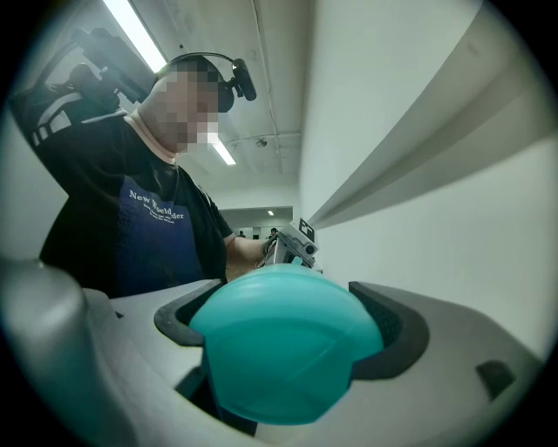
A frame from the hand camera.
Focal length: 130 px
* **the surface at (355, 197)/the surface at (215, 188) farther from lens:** the surface at (215, 188)
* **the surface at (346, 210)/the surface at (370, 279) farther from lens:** the surface at (346, 210)
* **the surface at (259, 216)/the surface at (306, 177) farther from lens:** the surface at (259, 216)
